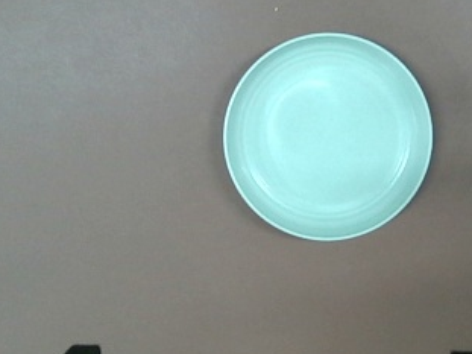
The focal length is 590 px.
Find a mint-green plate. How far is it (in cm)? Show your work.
Location: (327, 123)
Edge pixels: (223, 136), (431, 136)
Size in pixels = 431 - 223 = 208 px
True size ~ 18.7 cm
Distance from the camera = focal length * true size / size in pixels = 590 * 18.7 / 208 = 53.0 cm
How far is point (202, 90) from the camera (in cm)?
54.3
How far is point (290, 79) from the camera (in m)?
0.534
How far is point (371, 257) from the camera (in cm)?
56.3
